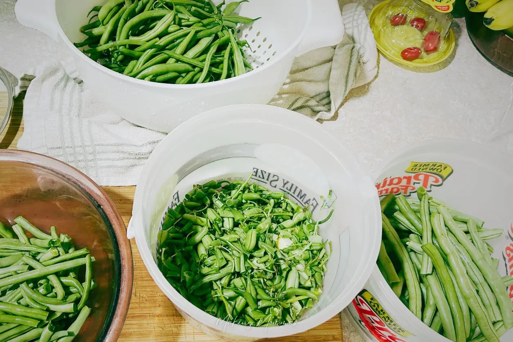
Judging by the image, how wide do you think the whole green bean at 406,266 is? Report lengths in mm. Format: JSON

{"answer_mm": 11}

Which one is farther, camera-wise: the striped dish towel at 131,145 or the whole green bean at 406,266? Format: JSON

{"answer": "striped dish towel"}

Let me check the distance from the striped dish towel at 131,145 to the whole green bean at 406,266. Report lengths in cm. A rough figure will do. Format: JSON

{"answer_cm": 34}

